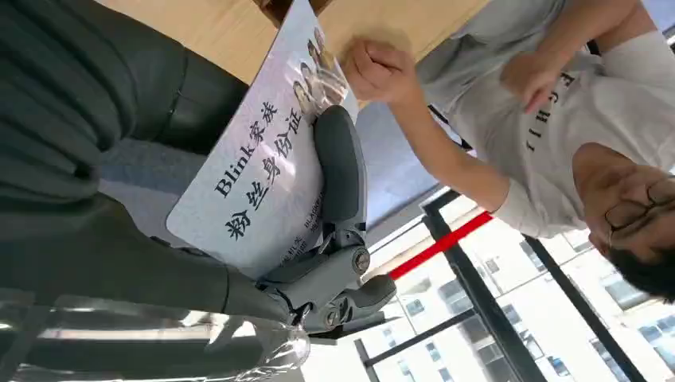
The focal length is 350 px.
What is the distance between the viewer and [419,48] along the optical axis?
22.37 inches

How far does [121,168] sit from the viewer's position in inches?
59.51

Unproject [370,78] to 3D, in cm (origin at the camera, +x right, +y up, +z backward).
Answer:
(4.9, 17.4, -51.9)

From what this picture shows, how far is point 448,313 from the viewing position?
3.327m

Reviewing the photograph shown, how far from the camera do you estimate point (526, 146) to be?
0.770 metres

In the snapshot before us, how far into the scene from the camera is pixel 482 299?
120.87 inches

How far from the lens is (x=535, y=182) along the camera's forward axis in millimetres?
748

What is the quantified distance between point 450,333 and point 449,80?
296.8 cm

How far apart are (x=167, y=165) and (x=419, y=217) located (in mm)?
2508

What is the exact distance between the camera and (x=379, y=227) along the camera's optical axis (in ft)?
11.717

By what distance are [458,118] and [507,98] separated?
5.83 inches

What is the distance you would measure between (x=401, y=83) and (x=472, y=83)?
44.9cm

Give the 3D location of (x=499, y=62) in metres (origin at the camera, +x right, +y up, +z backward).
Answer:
(0.395, 0.322, -0.839)

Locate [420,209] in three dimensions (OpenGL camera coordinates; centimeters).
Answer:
(81.7, -16.0, -341.8)

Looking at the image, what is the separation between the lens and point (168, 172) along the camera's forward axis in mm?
1668

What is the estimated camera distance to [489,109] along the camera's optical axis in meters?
0.861
